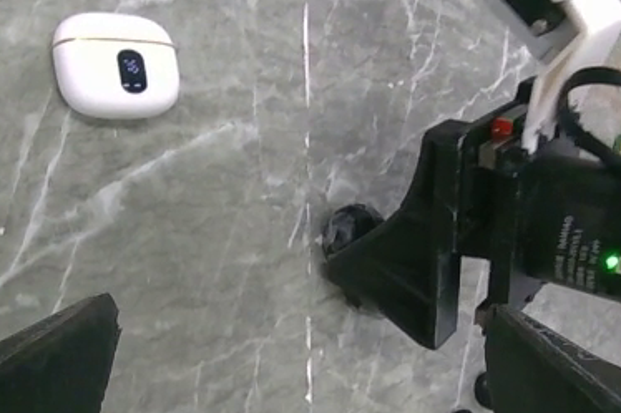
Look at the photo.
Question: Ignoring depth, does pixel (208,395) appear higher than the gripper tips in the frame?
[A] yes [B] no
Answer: [B]

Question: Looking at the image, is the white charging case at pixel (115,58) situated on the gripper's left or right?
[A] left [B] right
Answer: [A]

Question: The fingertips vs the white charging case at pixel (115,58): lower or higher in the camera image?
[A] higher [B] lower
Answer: [B]

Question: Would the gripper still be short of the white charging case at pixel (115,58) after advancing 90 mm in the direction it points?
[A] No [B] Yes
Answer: [B]

